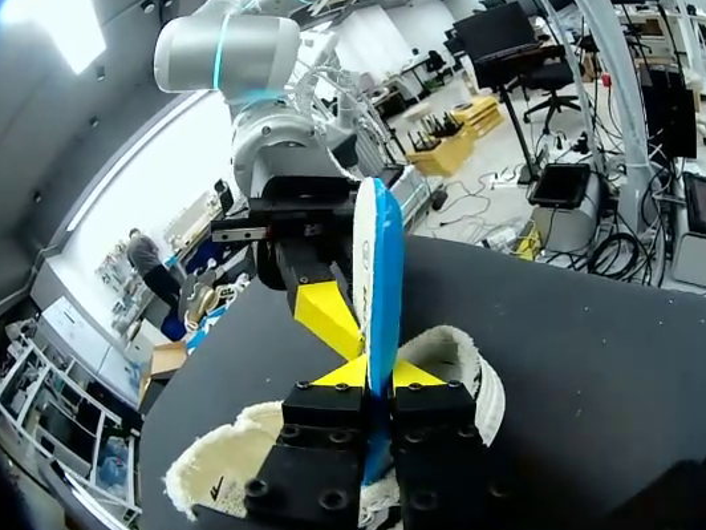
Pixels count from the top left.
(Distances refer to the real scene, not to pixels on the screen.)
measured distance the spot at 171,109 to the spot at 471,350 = 4.980 m
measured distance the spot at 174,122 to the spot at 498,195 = 4.654 m
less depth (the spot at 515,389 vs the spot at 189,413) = the spot at 515,389
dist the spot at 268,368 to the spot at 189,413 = 0.216 m
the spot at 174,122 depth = 3.432 m
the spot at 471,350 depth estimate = 0.134 m
